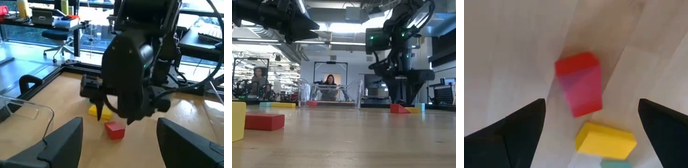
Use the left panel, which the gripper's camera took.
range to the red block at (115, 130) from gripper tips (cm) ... 31.3
